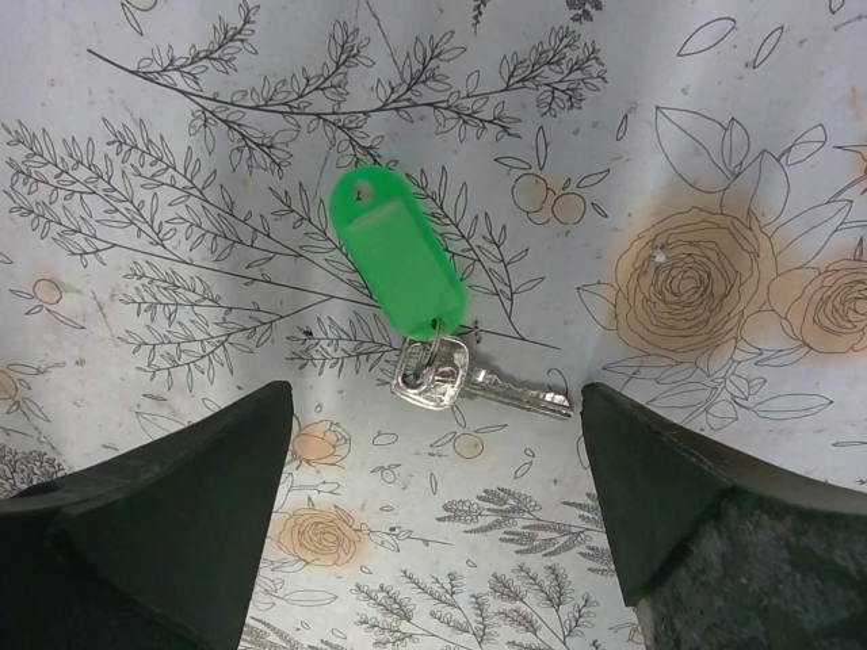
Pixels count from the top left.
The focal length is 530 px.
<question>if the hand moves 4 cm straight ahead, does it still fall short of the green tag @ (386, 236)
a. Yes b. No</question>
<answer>b. No</answer>
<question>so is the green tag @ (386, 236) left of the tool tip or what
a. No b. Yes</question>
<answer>b. Yes</answer>
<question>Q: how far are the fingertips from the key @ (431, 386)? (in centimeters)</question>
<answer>0.5 cm</answer>
